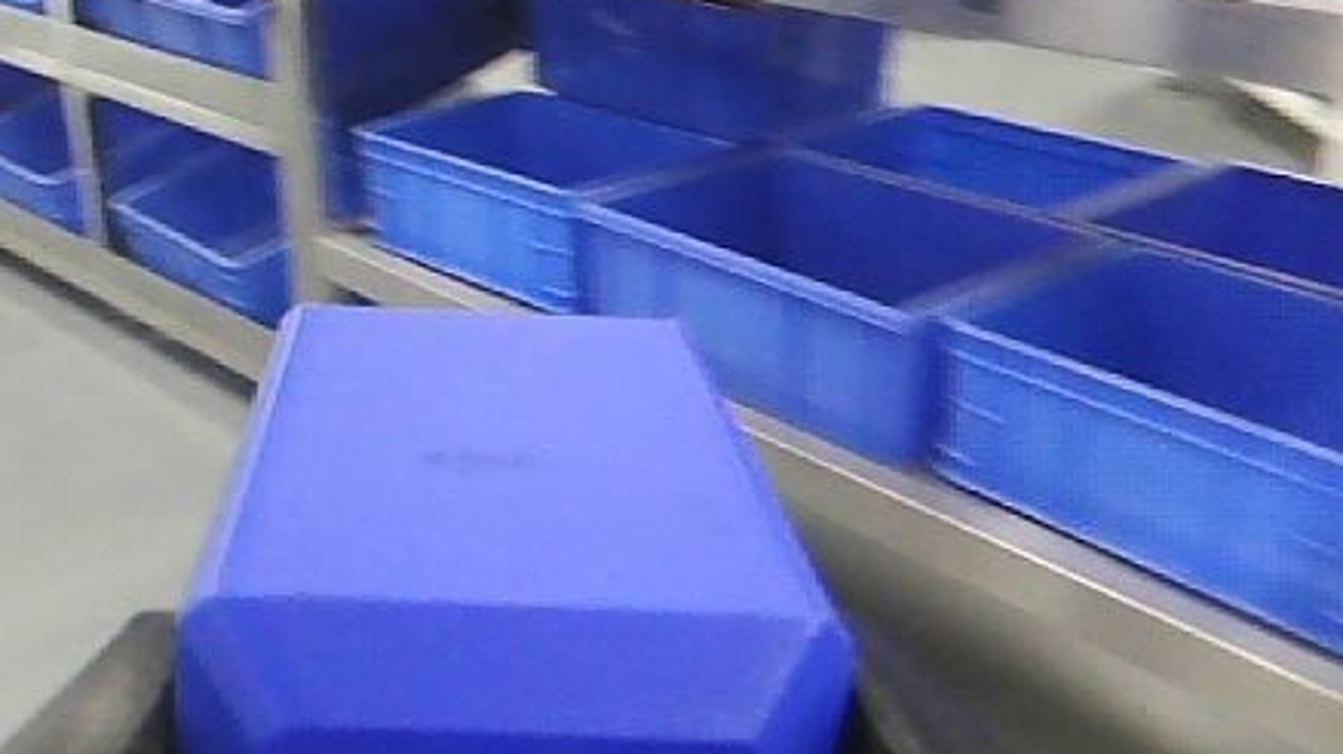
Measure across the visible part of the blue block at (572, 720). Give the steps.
True size: about 4.5 cm
Edge pixels: (179, 720), (838, 720)
Apparent size = 838 - 179 = 659 px
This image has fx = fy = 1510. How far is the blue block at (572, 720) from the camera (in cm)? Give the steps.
Distance from the camera = focal length * true size / apparent size = 1510 * 4.5 / 659 = 10.3 cm
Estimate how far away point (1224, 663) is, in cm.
121.5
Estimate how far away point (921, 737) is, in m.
0.100
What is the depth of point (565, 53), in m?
2.211
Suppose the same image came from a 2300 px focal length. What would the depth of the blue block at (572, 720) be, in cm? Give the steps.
Distance from the camera = focal length * true size / apparent size = 2300 * 4.5 / 659 = 15.7 cm
